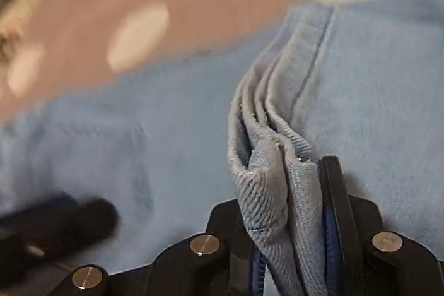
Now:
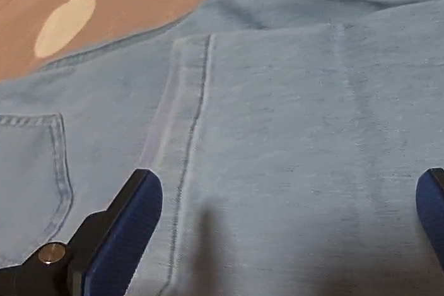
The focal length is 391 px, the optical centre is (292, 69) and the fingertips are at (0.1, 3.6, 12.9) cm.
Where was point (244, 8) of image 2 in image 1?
[329, 23]
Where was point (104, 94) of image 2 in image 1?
[188, 106]
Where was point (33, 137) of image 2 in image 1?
[113, 148]
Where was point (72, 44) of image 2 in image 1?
[150, 56]
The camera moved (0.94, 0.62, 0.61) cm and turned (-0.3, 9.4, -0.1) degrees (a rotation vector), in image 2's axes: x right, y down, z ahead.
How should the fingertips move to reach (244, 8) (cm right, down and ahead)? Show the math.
Same point in image 1: (329, 23)
Lens distortion: small
With the camera's turn undone = (329, 23) rotated by (0.3, -9.4, 0.1) degrees = (265, 21)
Disparity in x = 265 − 244 = 21 px
Pixels from centre = 265 − 292 = -27 px
Depth = (focal length × move right − pixels from centre × move ahead) / disparity = (391 × 0.94 − (-27) × 0.61) / 21 = (367.54 − (-16.47)) / 21 = 384.01 / 21 = 18.3 cm
Right of the camera = (x − centre x) × depth / focal length = (244 − 292) × 18.3 / 391 = -2.2 cm
Down from the camera = (y − centre y) × depth / focal length = (8 − 69) × 18.3 / 391 = -2.9 cm
From the fingertips = (right, down, depth) − fingertips = (-2.2, -2.9, 18.3) − (0.1, 3.6, 12.9) = (-2.3, -6.5, 5.4) cm
Is that point where the fingertips would close? no
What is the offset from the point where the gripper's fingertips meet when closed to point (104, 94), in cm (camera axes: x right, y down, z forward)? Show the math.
Same point in image 1: (188, 106)
Lens distortion: too large to triangulate
Depth ≈ 20.6 cm
Right of the camera ≈ -10.8 cm
Down from the camera ≈ 1.4 cm
From the fingertips = (right, down, depth) − fingertips = (-10.8, 1.4, 20.6) − (0.1, 3.6, 12.9) = (-10.9, -2.2, 7.7) cm
Is that point where the fingertips would close? no
